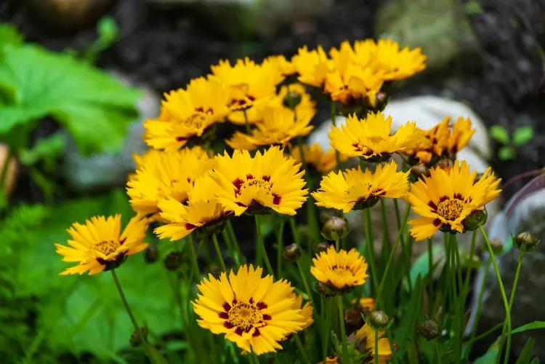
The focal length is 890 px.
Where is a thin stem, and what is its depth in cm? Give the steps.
Pixel: (263, 247)
Edge pixels: (255, 215), (272, 277)
Span in pixels = √((272 − 255)² + (277 − 215)²) = 64 px
True span ≈ 2.9 cm
Depth = focal length × true span ÷ span in pixels = 890 × 2.9 ÷ 64 = 40.3 cm
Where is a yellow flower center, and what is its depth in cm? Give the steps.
Pixel: (244, 315)
Edge pixels: (227, 315), (262, 316)
Span in pixels = √((262 − 227)² + (316 − 315)²) = 35 px
True span ≈ 1.5 cm
Depth = focal length × true span ÷ span in pixels = 890 × 1.5 ÷ 35 = 38.1 cm
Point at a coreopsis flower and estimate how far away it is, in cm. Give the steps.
Pixel: (248, 309)
Edge pixels: (198, 294), (305, 325)
Span in pixels = √((305 − 198)² + (325 − 294)²) = 111 px
True span ≈ 4.9 cm
Depth = focal length × true span ÷ span in pixels = 890 × 4.9 ÷ 111 = 39.3 cm
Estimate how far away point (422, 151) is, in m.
0.443
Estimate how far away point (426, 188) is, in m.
0.397
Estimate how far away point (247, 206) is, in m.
0.384
